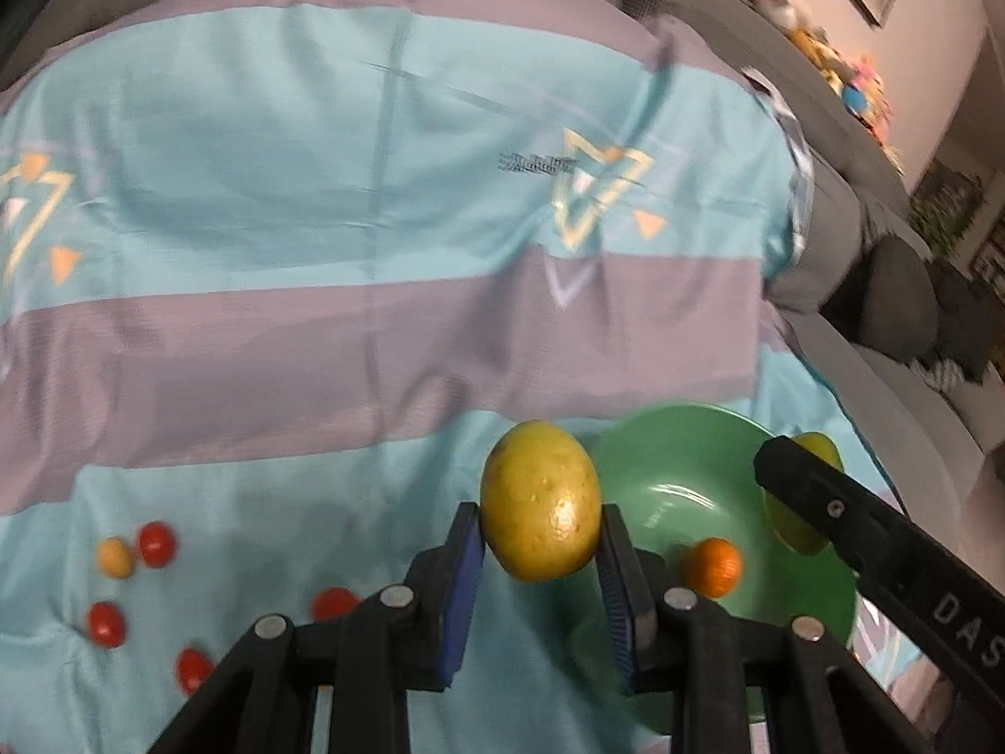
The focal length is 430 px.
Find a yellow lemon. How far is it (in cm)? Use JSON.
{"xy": [541, 502], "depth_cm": 10.3}
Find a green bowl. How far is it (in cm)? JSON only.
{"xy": [683, 456], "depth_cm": 29.8}
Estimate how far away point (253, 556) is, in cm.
20.1
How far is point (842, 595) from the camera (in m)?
0.212
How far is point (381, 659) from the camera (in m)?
0.060
